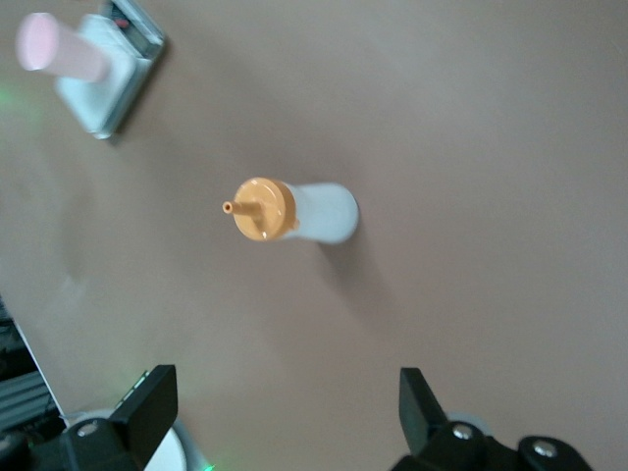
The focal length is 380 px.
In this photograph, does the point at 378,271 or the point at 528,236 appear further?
the point at 378,271

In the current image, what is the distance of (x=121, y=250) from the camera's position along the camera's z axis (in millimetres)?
638

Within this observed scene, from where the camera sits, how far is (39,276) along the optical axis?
75.2 cm

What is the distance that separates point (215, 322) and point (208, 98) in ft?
1.058

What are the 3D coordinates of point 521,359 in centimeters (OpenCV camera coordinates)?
(20.3, 12.1, 37.2)

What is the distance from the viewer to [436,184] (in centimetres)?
40.4

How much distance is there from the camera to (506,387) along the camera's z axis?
0.378 meters

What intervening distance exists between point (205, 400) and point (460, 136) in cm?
49.9

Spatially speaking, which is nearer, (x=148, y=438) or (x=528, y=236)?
(x=148, y=438)

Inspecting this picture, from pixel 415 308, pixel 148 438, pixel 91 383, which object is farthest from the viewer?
pixel 91 383

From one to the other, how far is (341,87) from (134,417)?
417 millimetres

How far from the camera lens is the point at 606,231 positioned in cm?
33.8

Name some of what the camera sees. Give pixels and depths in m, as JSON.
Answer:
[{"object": "bottle", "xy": [294, 210], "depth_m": 0.324}]

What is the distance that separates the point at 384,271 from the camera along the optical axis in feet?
1.419

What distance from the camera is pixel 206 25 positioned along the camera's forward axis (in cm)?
54.3

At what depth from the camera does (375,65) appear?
432 millimetres

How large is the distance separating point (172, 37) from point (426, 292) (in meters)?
0.523

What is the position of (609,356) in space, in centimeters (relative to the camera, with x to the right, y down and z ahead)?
(26.5, 10.8, 34.0)
